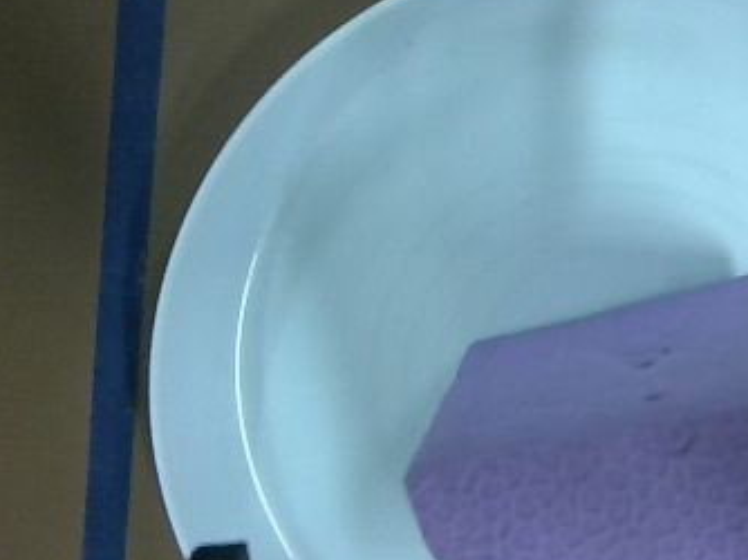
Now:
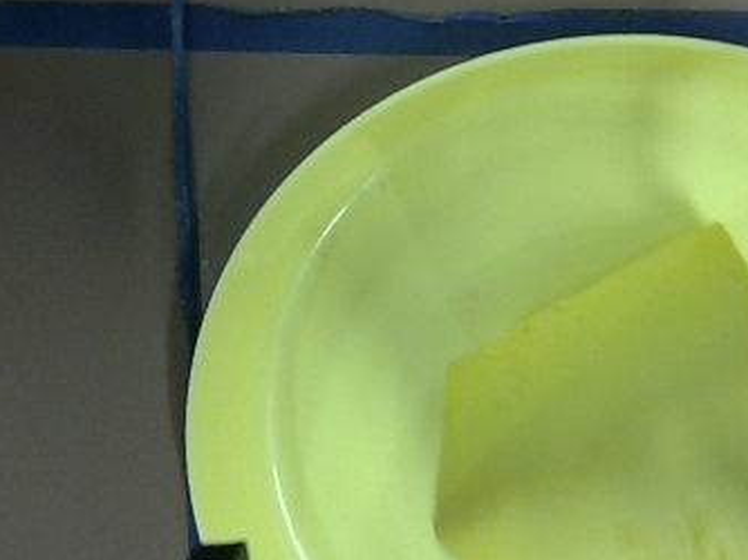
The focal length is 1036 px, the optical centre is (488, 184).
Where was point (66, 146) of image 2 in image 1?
out of view
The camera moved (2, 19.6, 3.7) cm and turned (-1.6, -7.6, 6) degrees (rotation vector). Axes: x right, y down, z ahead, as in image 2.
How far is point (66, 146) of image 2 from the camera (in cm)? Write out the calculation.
Same point in image 1: out of view, so can't triangulate
Estimated depth ~ 23.7 cm
